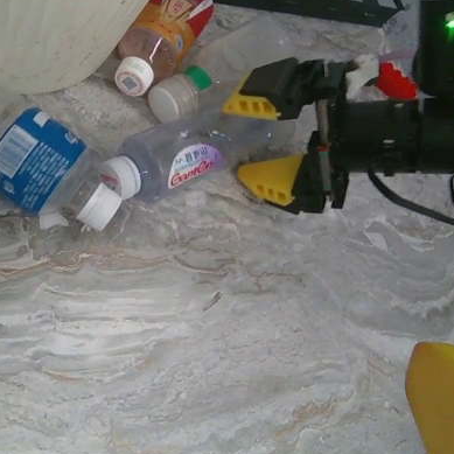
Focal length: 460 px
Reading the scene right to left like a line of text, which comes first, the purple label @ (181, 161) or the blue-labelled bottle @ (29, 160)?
the purple label
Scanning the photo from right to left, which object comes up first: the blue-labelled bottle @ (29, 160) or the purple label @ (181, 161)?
the purple label
